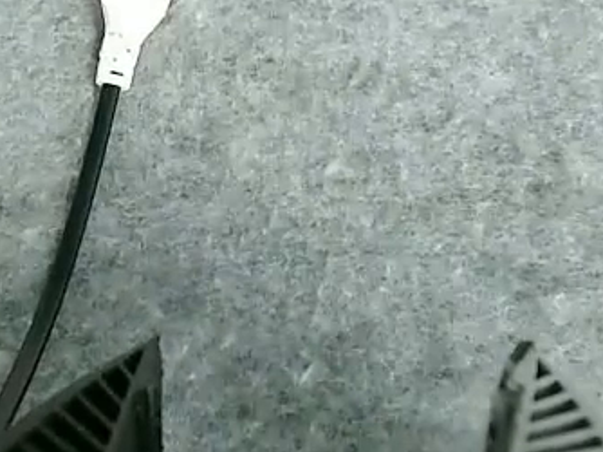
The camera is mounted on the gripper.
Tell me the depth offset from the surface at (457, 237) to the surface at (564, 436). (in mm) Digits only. -112
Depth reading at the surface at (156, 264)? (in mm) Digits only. 212
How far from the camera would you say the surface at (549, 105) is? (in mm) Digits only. 232
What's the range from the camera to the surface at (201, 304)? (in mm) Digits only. 209
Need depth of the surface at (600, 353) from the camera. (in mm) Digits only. 210
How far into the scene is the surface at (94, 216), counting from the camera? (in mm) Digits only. 216
